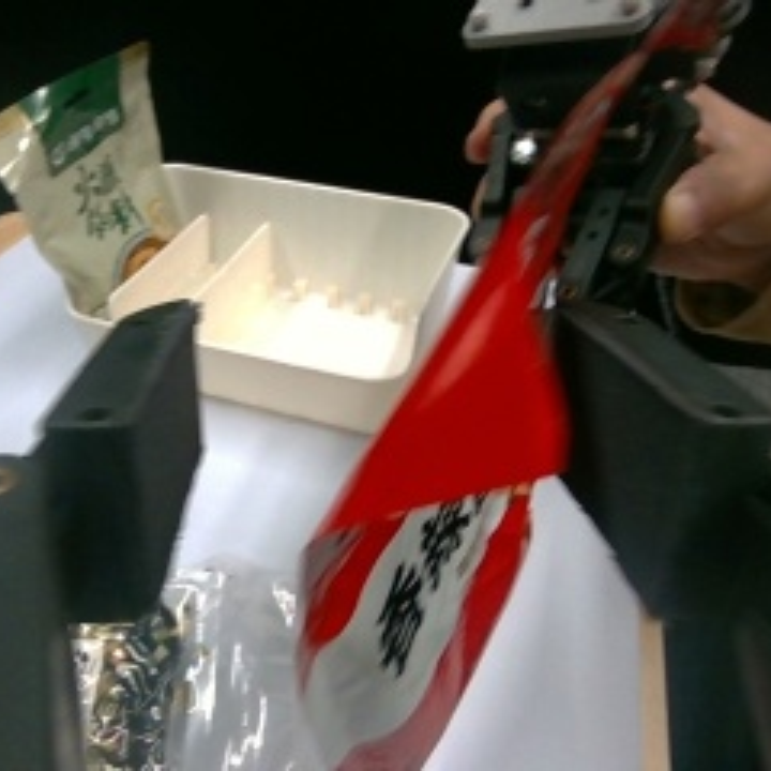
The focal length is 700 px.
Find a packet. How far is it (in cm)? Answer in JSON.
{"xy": [69, 146], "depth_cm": 40.1}
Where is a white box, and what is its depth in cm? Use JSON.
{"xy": [310, 265], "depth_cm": 50.8}
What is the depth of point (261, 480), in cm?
39.2
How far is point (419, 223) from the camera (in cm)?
46.5
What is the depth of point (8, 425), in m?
0.422
